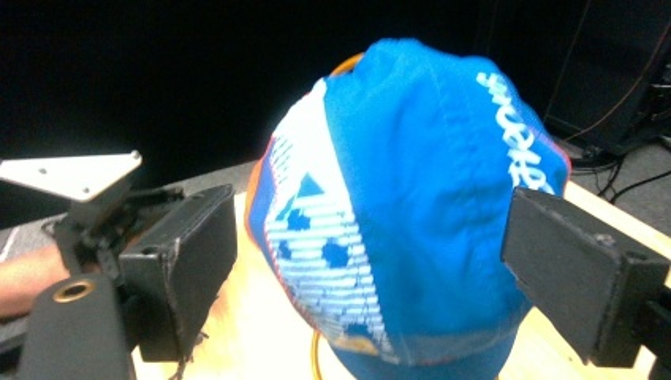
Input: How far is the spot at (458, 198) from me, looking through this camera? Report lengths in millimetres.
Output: The camera is 119 millimetres from the spot at (458, 198).
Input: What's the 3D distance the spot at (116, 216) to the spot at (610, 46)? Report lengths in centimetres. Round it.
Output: Best guess: 144 centimetres.
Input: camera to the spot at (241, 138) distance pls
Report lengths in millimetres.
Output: Around 1207 millimetres.
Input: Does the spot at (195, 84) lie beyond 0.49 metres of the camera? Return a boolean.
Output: true
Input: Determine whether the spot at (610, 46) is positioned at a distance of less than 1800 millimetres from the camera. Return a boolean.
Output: true
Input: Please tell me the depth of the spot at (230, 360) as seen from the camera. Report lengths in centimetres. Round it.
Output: Maybe 31 centimetres.
